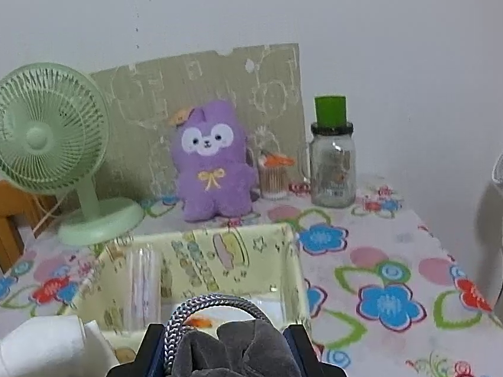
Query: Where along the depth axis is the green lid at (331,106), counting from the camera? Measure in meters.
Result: about 0.529 m
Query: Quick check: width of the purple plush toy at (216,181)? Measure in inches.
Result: about 4.9 in
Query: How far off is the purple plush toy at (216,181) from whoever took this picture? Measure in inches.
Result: about 23.5 in
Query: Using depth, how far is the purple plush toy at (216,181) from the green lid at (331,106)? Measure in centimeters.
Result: about 22.5 cm
